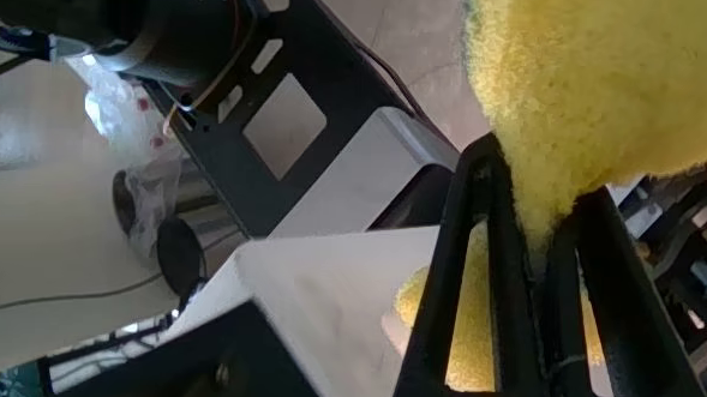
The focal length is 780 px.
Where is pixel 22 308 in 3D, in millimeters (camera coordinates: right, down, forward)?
(-660, 224, 1655)

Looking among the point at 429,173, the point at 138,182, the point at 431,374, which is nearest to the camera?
the point at 431,374

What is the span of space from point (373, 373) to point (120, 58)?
0.339 meters

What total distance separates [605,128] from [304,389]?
0.529ft

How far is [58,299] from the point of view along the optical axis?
1.730 meters

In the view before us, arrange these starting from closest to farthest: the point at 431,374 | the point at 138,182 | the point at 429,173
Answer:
the point at 431,374 → the point at 429,173 → the point at 138,182

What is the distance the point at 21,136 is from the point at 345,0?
1.923 m

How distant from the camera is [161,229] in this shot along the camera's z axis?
1.945m

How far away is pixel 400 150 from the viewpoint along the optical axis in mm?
493

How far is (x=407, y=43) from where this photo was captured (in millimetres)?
1632

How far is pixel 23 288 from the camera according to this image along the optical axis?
1.719m

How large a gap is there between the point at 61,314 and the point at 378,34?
89.0cm

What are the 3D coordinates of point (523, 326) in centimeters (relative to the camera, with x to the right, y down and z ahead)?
(2.0, 1.5, 8.7)

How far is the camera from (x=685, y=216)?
100.7 centimetres

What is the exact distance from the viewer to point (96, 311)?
1761 mm

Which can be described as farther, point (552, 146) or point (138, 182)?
point (138, 182)

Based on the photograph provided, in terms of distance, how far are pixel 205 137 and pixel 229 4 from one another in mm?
103

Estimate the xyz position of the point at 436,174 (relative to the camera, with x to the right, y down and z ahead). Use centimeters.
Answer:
(5.3, -1.5, 48.3)

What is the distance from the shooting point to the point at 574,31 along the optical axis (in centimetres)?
9.8

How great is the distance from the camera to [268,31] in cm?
56.6

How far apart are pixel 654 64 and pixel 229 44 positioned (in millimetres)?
489

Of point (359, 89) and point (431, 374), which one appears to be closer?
point (431, 374)

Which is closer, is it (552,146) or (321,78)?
(552,146)
